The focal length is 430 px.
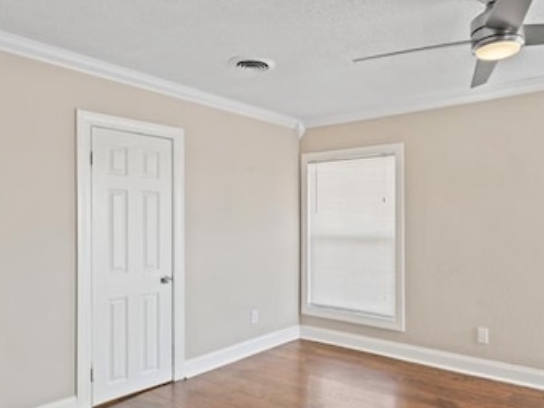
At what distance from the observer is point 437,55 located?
2934 mm

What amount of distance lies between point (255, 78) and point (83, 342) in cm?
236

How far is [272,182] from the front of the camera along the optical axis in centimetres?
475

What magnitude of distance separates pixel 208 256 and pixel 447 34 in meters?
2.75

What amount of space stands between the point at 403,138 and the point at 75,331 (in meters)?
3.22

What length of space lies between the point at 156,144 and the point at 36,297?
1.43 meters

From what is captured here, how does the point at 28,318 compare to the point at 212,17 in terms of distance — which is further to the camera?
the point at 28,318

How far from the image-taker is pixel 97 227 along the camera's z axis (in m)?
3.47

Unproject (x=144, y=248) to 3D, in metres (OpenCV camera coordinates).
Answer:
(-0.98, 0.38, 3.71)

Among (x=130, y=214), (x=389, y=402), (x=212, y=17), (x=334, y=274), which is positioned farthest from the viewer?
(x=334, y=274)

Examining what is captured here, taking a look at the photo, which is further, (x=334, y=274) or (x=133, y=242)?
(x=334, y=274)

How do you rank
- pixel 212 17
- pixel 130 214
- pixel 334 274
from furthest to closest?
pixel 334 274 > pixel 130 214 > pixel 212 17

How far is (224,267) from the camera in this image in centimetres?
427

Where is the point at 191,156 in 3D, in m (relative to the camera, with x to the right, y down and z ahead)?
(-0.66, -0.41, 4.05)

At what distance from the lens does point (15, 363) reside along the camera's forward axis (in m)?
3.02

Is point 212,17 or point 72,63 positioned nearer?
point 212,17

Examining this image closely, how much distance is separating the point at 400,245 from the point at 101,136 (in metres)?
2.73

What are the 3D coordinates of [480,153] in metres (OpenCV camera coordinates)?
(1.86, -0.45, 3.61)

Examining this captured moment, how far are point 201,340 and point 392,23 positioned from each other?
3.07 metres

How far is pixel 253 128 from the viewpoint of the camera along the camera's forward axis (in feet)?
15.1

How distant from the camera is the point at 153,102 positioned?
12.6 ft

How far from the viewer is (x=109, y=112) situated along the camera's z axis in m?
3.57

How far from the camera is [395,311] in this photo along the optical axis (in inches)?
162
